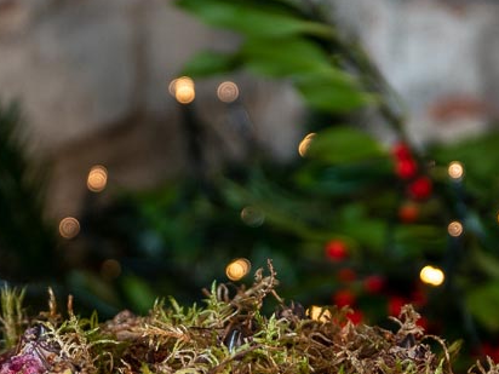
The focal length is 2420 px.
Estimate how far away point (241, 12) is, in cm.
133.2
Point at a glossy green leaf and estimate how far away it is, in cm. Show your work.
Location: (251, 16)
Edges: (176, 4), (331, 29)
Apparent size = √((331 - 176)² + (29 - 4)²) = 157 px
True size ≈ 8.7 cm
Depth = focal length × true size / apparent size = 2420 × 8.7 / 157 = 134.1 cm
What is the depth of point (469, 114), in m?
1.617
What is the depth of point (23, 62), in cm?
151.1
